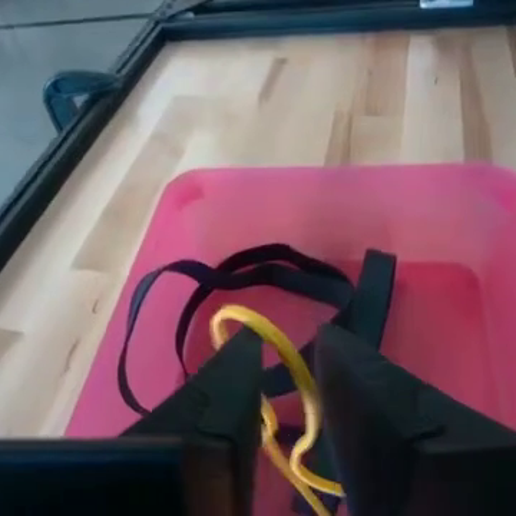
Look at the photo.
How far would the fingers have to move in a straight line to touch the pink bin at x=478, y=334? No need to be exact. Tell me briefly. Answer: approx 178 millimeters
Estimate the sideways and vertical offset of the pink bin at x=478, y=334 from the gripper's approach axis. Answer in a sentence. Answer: Move the gripper 112 millimeters to the right and 65 millimeters down.
